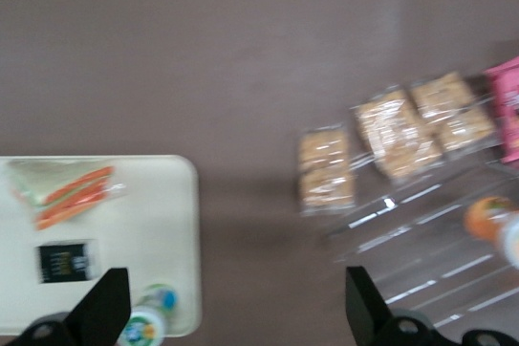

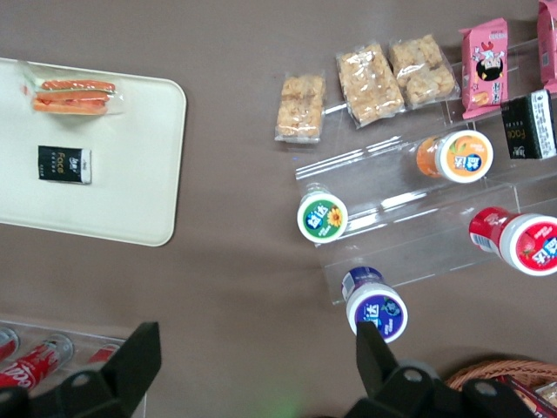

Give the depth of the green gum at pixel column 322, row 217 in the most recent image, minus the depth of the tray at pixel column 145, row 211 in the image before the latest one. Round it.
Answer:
-6 inches
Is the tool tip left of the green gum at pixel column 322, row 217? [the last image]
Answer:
Yep
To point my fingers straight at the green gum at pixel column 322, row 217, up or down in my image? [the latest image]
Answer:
Up
